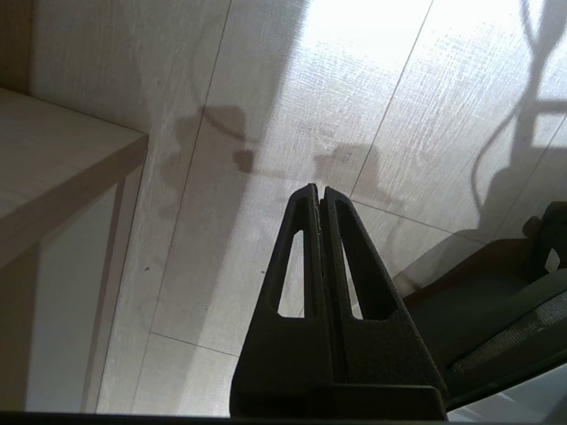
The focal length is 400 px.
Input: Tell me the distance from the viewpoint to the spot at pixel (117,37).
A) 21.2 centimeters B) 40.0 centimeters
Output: B
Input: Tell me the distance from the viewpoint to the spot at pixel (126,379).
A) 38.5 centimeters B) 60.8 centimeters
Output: B
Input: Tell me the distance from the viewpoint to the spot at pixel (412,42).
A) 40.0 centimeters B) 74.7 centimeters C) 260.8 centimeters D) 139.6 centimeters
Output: A
